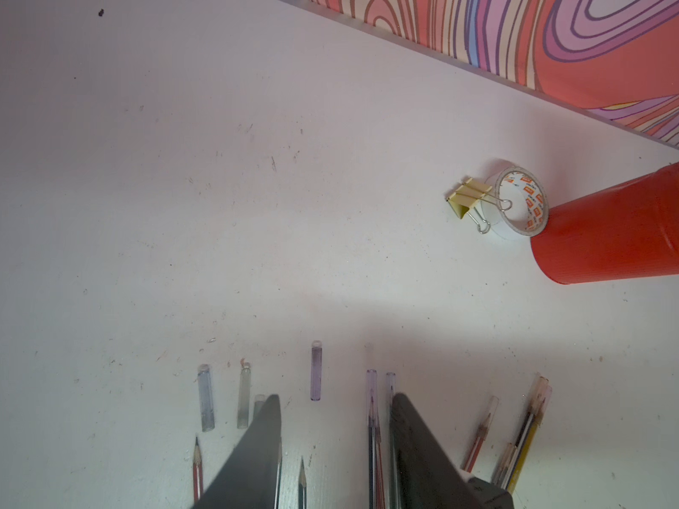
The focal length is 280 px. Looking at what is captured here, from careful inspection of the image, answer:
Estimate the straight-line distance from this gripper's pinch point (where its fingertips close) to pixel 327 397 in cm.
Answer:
21.6

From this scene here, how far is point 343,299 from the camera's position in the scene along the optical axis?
31.6cm

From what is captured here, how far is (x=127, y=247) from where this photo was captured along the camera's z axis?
264 millimetres

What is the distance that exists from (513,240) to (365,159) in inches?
9.21

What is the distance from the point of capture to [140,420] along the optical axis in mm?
245

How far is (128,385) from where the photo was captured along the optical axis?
0.810 feet

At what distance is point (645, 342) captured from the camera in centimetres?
44.2

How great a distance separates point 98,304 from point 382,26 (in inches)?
18.91

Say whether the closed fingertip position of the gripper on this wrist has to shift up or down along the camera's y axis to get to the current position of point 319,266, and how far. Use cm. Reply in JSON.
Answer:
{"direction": "up", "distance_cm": 3.7}

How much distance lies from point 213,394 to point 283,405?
6.6 centimetres

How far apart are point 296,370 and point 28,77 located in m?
0.366

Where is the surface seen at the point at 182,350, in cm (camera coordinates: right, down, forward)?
(-14.5, 8.3, 26.3)

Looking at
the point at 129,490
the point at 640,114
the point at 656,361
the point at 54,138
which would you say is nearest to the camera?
the point at 129,490

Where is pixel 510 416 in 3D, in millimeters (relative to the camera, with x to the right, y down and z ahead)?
(208, 184, 351)

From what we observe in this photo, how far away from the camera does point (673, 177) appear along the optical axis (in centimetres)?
27.9

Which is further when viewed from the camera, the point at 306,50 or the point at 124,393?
the point at 306,50

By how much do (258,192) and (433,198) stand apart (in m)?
0.221

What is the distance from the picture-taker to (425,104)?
0.398 metres

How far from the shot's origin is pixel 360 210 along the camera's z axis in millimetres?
340

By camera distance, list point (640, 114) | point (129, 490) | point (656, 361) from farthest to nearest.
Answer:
point (640, 114), point (656, 361), point (129, 490)

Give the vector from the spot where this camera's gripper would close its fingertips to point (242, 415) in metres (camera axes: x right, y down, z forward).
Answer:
(-0.089, 0.091, 0.170)

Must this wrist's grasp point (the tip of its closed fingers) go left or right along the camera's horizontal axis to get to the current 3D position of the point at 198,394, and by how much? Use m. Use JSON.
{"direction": "left", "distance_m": 0.128}

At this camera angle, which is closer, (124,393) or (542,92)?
(124,393)

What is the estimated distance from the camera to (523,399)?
361 mm

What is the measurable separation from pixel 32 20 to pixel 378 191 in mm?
385

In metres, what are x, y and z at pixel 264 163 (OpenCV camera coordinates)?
(-0.084, -0.096, 0.316)

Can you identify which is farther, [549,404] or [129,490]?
[549,404]
